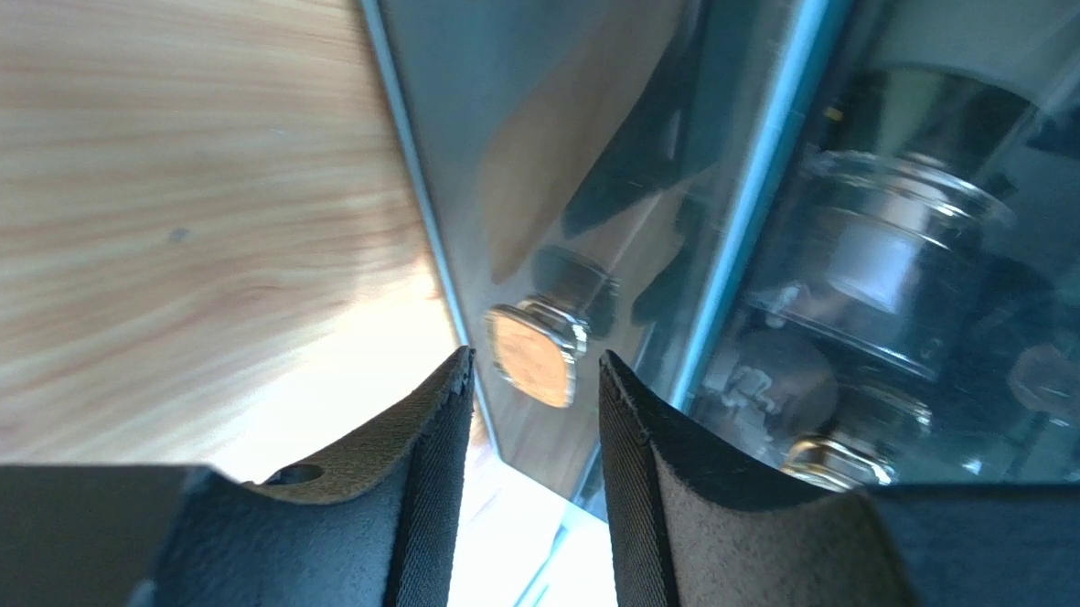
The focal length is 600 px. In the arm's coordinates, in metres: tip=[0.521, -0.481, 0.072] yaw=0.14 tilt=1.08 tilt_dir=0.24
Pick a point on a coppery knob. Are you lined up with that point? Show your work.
Coppery knob: pixel (533, 350)
Where the gripper would land if it went straight down: (534, 359)
Gap right in the image ≈ -0.001 m
Gap up in the image ≈ 0.003 m
Image right, in the arm's axes = (cos(yaw), sin(yaw)) = (cos(0.14), sin(0.14)) = (0.990, 0.140)
Image up, in the arm's axes = (-sin(yaw), cos(yaw)) = (-0.140, 0.990)
Move = gap right × image right + gap up × image up = -0.001 × (0.990, 0.140) + 0.003 × (-0.140, 0.990) = (-0.001, 0.003) m
New position = tip + move = (0.521, -0.481) + (-0.001, 0.003) = (0.520, -0.478) m
Length of the move = √((-0.001)² + 0.003²) = 0.003 m
Lined up (within 0.02 m)? 0.003 < 0.02, so yes
